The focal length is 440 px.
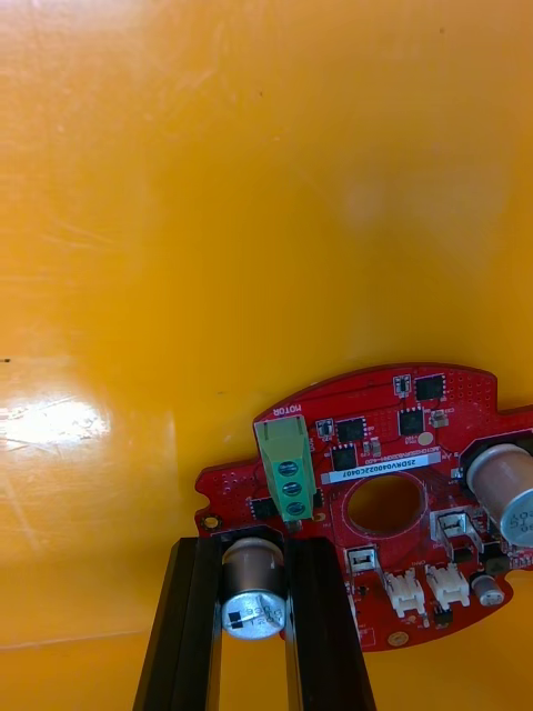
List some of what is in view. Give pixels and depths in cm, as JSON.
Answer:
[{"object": "round red circuit board", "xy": [376, 499], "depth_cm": 10.9}]

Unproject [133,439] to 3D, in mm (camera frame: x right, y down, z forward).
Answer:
(-27, 21, 98)

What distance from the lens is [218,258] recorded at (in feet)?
0.262

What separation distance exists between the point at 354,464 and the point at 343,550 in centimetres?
2.6

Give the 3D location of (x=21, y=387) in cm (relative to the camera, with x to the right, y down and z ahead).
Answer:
(-4.8, 0.9, 8.8)

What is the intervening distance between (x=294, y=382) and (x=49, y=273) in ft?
0.173

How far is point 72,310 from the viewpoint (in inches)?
3.23

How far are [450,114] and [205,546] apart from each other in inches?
3.86

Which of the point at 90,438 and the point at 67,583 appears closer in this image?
the point at 90,438

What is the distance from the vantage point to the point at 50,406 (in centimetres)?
9.1

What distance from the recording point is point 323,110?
7.0 cm

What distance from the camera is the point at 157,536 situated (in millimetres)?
113

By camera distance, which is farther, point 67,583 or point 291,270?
point 67,583

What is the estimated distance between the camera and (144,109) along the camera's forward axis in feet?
0.221

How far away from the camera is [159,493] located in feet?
0.349

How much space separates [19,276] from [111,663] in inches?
4.67

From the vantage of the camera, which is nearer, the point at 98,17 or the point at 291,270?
the point at 98,17

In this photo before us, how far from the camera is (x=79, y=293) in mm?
80
